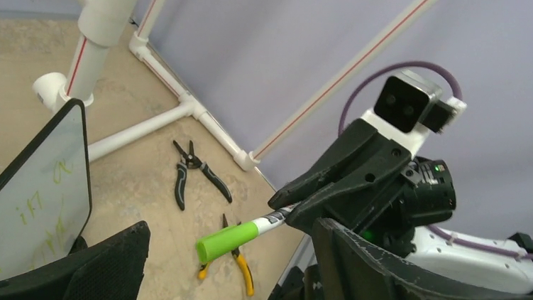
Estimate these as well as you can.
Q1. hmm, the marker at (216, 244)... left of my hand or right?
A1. Left

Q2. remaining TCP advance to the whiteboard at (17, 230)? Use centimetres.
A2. 4.8 cm

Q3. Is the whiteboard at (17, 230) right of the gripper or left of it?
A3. Left

